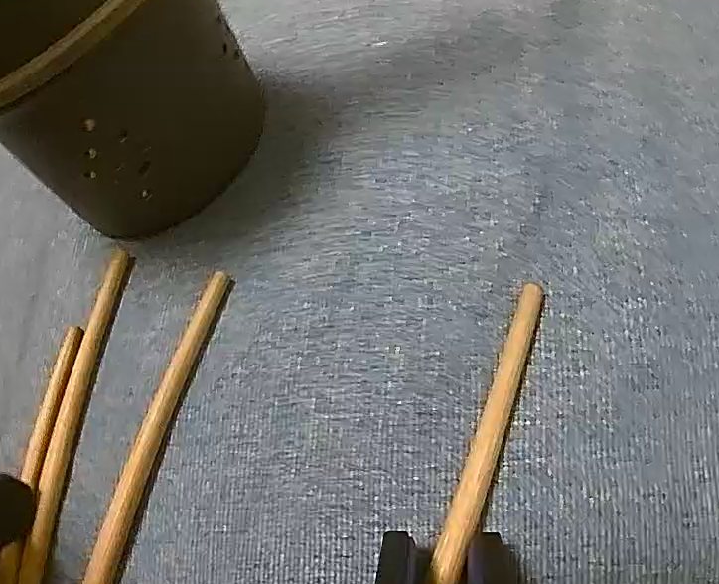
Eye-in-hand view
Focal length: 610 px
Operator: What's the range from the camera to the surface at x=299, y=279?
(A) 82cm
(B) 28cm
(C) 16cm
(D) 47cm
Robot: C
Operator: please estimate depth for the surface at x=3, y=429
(A) 17cm
(B) 8cm
(C) 36cm
(D) 77cm
Robot: A
Operator: Compare the depth of the surface at x=528, y=350 and the surface at x=137, y=374; which is closer to the camera?
(A) the surface at x=528, y=350
(B) the surface at x=137, y=374
Robot: A
